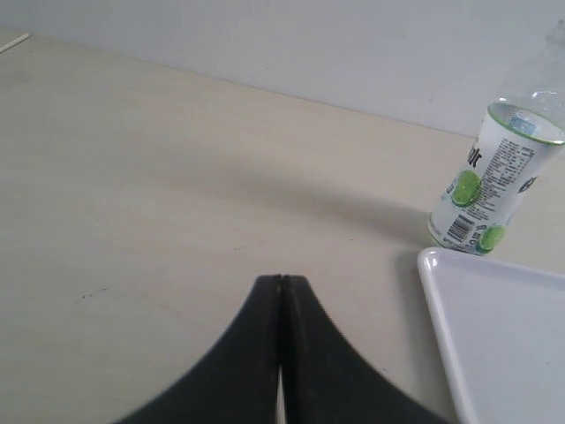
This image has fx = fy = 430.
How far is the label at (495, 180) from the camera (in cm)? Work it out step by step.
Actual size ≈ 13.5 cm
Edge pixels: (458, 249), (528, 122)
Apparent size = √((528 - 458)² + (249 - 122)²) = 145 px
Depth = focal length × actual size / apparent size = 430 × 13.5 / 145 = 40.0 cm
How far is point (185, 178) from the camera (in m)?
0.433
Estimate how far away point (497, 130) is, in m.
0.369
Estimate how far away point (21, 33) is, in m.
0.617
